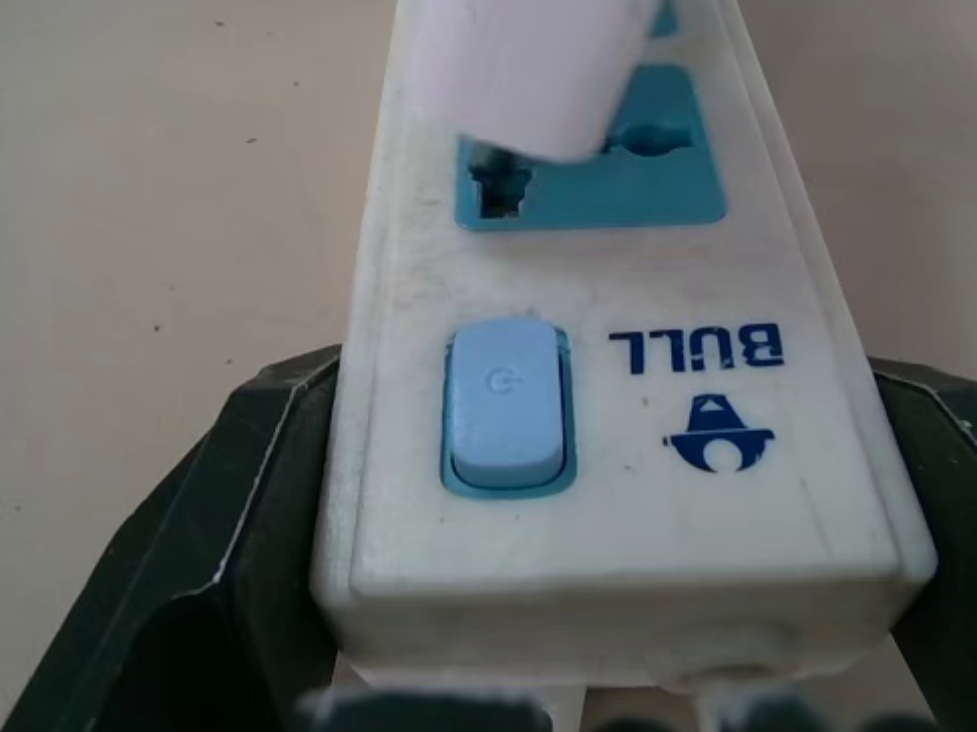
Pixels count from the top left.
In the real world, how long is the pale blue switch button near (503, 405)?
[1] 9cm [2] 2cm [3] 3cm [4] 5cm
Answer: [2] 2cm
For this image, determine the depth of the pale blue switch button near (503, 405).
[1] 8cm [2] 14cm
Answer: [1] 8cm
Checking: how far is the blue socket near (594, 173) from my camera right now?
[1] 10cm [2] 6cm
Answer: [1] 10cm
